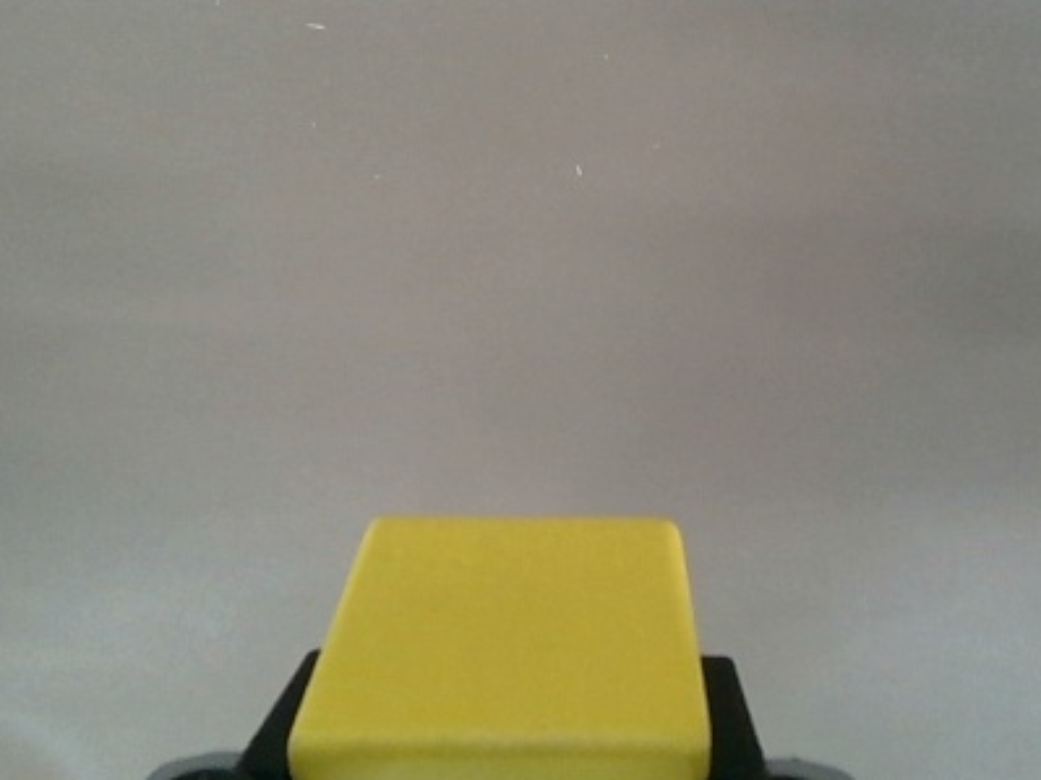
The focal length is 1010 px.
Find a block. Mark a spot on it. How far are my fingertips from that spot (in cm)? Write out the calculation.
Where the fingertips would meet: at (527, 710), depth ≈ 16.4 cm
Block: at (510, 731), depth ≈ 11.6 cm
Ahead = object depth - fingertip depth = 11.6 - 16.4 = -4.8 cm
Right of the fingertips ≈ 0.1 cm
Down from the fingertips ≈ -1.5 cm
Straight-line distance = √(ahead² + right² + down²) = √((-4.8)² + 0.1² + (-1.5)²) = 5.0 cm
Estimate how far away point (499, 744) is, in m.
0.12
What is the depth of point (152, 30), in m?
0.42
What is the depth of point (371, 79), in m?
0.43
